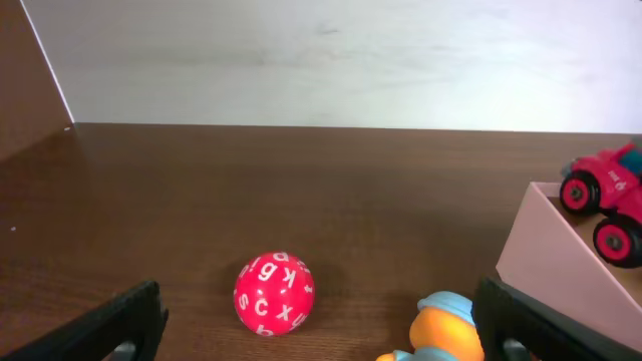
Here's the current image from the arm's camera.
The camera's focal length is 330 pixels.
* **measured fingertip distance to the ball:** 15 centimeters
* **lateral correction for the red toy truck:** Right
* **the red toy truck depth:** 22 centimeters
